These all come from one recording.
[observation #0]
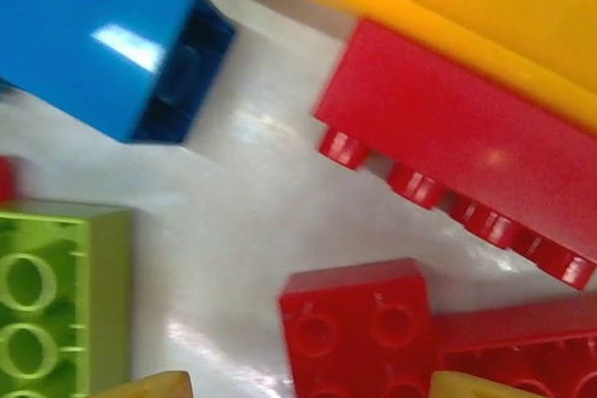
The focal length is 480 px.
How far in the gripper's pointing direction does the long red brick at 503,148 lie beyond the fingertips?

About 0.011 metres, forward only.

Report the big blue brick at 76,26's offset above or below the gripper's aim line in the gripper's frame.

That's 0.065 metres up, gripper frame.

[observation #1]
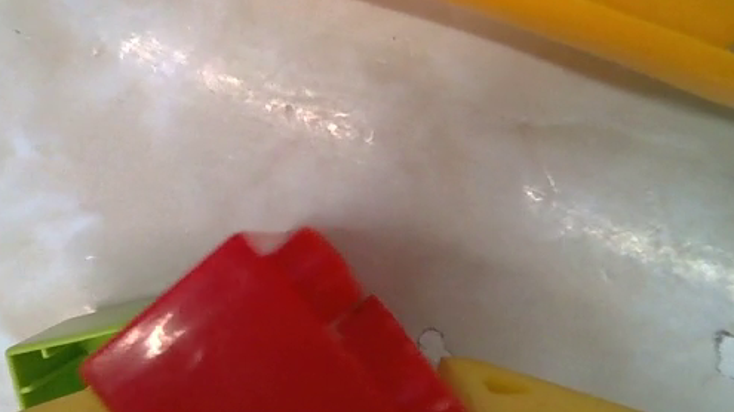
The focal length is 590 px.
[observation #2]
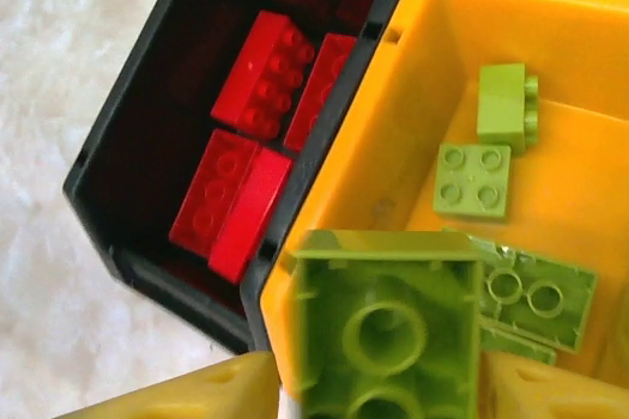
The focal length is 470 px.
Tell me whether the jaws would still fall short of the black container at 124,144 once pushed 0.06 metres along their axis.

yep

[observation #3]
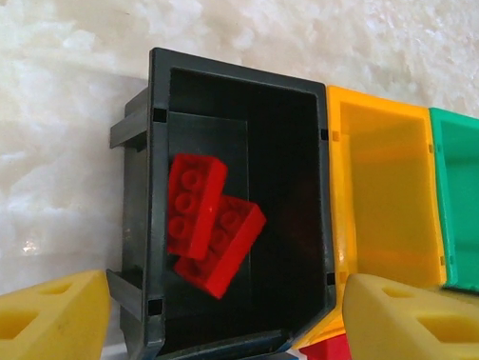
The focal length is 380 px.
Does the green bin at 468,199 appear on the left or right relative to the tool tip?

Right!

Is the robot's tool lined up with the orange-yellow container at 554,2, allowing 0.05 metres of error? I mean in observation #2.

nope

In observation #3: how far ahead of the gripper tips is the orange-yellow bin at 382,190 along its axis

Around 0.215 metres forward.

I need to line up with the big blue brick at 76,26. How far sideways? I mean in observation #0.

Around 0.043 metres left.

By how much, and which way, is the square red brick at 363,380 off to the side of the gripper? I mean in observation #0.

0.011 metres right or so.

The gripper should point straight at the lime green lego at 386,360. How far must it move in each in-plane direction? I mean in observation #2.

Shift 0.001 metres right and 0.012 metres up.

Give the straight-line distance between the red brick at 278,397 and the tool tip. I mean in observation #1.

0.038 metres, roughly.

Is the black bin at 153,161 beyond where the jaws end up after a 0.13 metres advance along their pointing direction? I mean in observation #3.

nope

